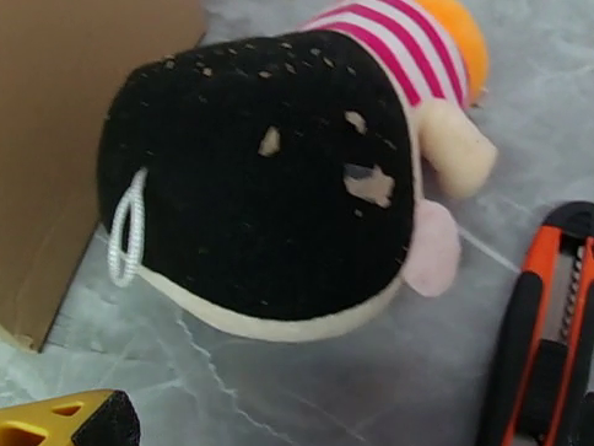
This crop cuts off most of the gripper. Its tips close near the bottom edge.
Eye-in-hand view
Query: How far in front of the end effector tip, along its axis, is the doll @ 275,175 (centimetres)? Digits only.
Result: 4.5
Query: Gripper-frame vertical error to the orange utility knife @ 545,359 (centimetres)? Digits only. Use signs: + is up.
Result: -4.1
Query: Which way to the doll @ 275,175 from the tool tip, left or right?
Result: left
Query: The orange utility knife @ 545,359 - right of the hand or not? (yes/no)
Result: Yes
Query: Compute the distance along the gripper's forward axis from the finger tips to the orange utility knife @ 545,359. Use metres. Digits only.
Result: 0.051
